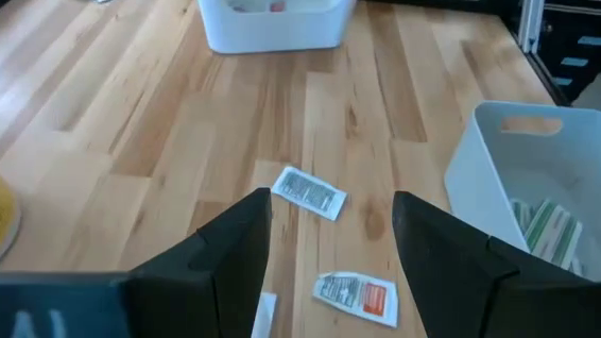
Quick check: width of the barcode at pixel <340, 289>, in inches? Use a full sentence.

The barcode at pixel <340, 289> is roughly 0.7 inches across.

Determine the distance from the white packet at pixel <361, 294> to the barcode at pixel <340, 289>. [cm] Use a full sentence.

The distance separating the white packet at pixel <361, 294> and the barcode at pixel <340, 289> is roughly 1.6 centimetres.

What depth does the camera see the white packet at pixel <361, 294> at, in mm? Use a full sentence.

Relative to the camera, the white packet at pixel <361, 294> sits at a depth of 255 millimetres.

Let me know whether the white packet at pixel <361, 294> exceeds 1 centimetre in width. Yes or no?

Yes.

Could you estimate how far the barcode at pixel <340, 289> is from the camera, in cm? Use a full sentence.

The barcode at pixel <340, 289> sits 25.6 centimetres from the camera.

